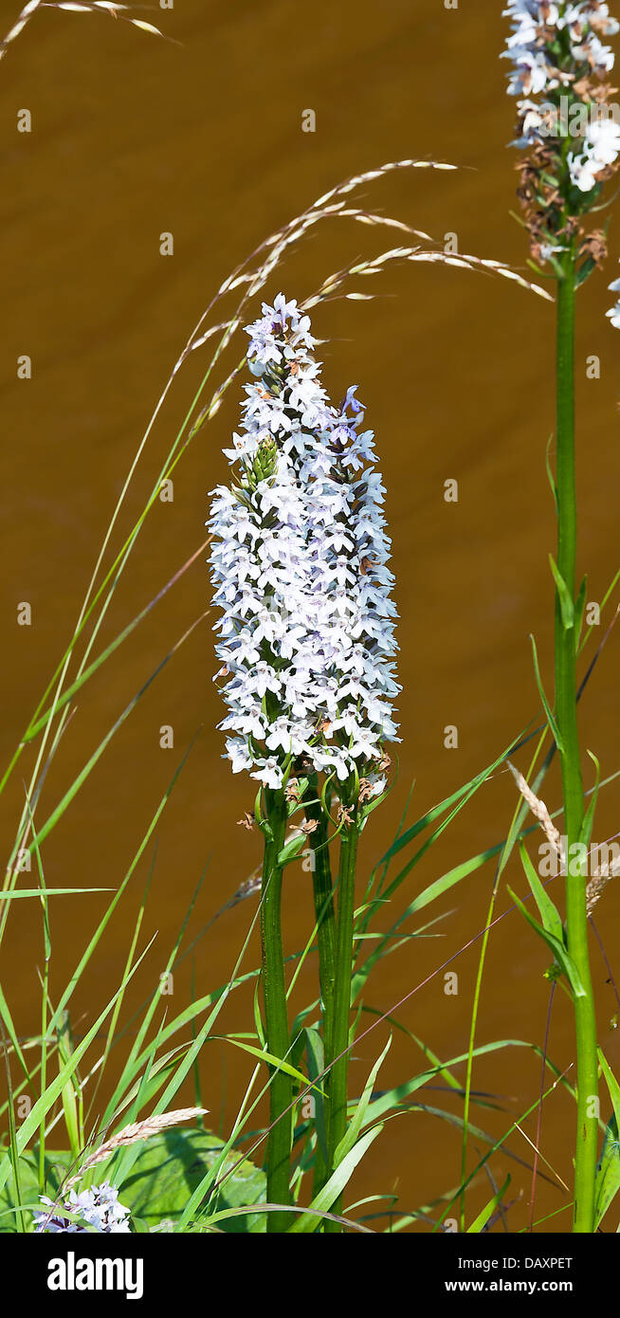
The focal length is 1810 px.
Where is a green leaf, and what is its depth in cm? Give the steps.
Location: (359, 1110)
Edges: (337, 1164), (390, 1036)
Size in pixels = sqrt((390 - 337)^2 + (1164 - 1036)^2) = 139 px
True size: about 3.6 cm
Depth = focal length * true size / size in pixels = 1810 * 3.6 / 139 = 46.9 cm
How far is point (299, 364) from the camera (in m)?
0.467
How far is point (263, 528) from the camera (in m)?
0.463
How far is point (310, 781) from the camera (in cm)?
47.7
